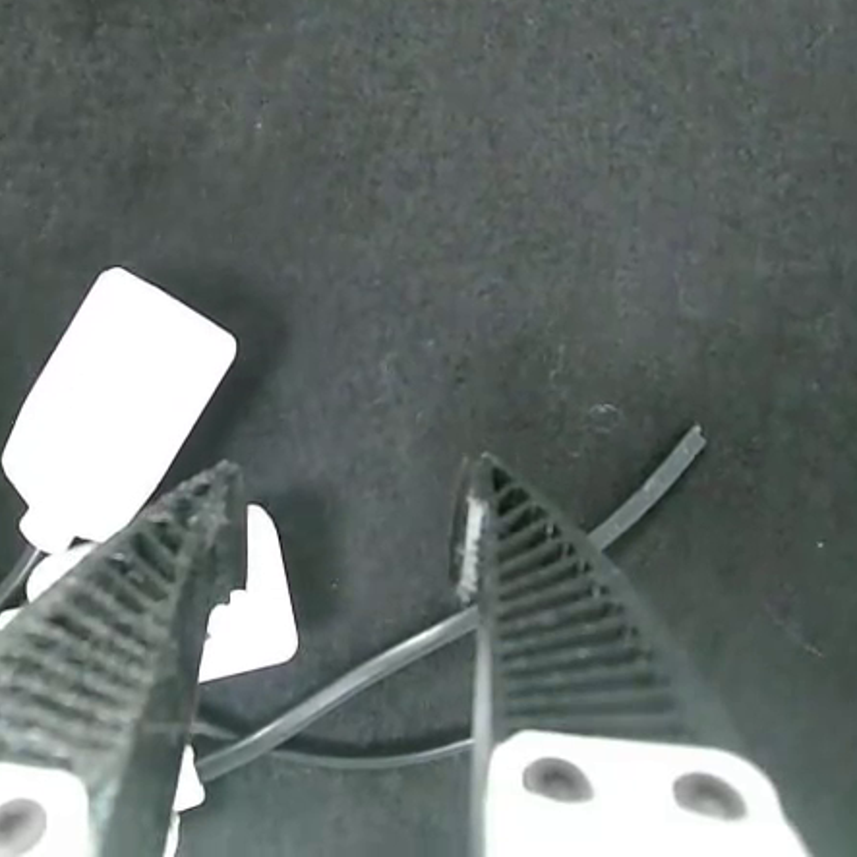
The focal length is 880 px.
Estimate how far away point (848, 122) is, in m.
0.19
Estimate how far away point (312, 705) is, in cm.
18.6
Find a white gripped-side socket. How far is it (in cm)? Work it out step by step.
Position in the image: (136, 368)
Edge pixels: (31, 542), (177, 300)
Apparent size = sqrt((177 - 31)**2 + (542 - 300)**2) = 283 px
Actual size ~ 5.7 cm
Depth = focal length * actual size / apparent size = 880 * 5.7 / 283 = 17.7 cm
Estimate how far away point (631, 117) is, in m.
0.19
